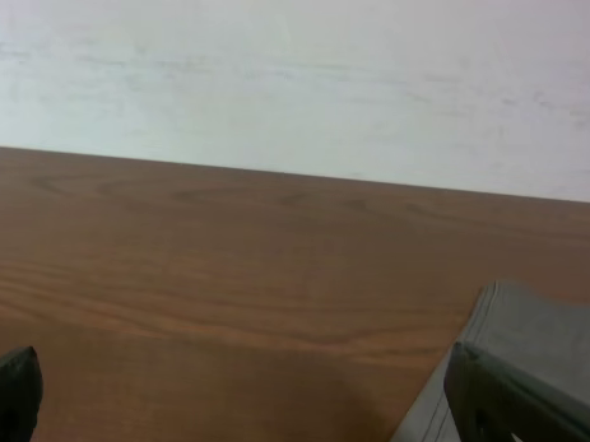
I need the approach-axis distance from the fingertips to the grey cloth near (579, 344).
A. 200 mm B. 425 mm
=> A
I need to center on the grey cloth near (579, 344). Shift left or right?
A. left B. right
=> B
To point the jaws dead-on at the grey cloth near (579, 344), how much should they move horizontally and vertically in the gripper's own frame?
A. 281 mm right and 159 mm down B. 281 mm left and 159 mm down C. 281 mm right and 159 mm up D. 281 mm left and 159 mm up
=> A
